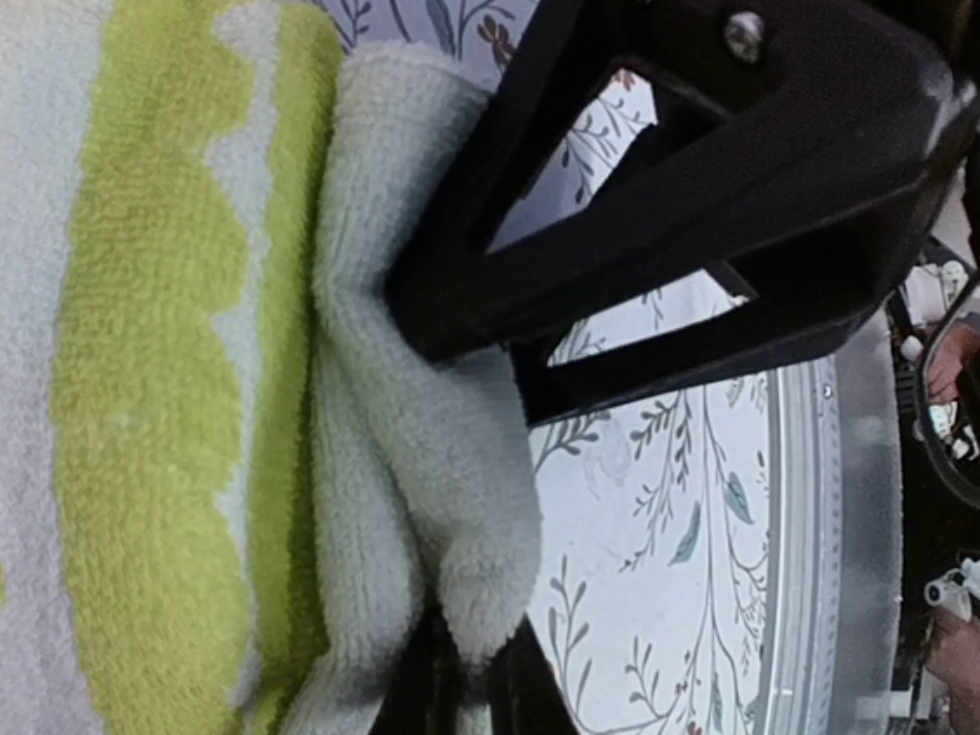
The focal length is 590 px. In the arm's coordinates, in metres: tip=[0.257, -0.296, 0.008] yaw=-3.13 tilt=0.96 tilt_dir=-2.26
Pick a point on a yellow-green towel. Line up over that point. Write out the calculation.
Yellow-green towel: pixel (125, 112)
Spot straight below the gripper: (473, 630)
Offset right in the picture: about -0.065 m
Offset up in the picture: about 0.070 m
Picture right, in the arm's axes = (cos(yaw), sin(yaw)) = (cos(-3.13), sin(-3.13)) = (-1.000, -0.012)
Picture up, in the arm's axes = (-sin(yaw), cos(yaw)) = (0.012, -1.000)
Move = offset right * picture right + offset up * picture up = -0.065 * (-1.000, -0.012) + 0.070 * (0.012, -1.000) = (0.066, -0.069) m
Target = tip + move = (0.257, -0.296) + (0.066, -0.069) = (0.323, -0.365) m
Distance to move = sqrt(0.066^2 + (-0.069)^2) = 0.095 m
Lined up before the move (within 0.02 m)? 0.095 >= 0.02, so no
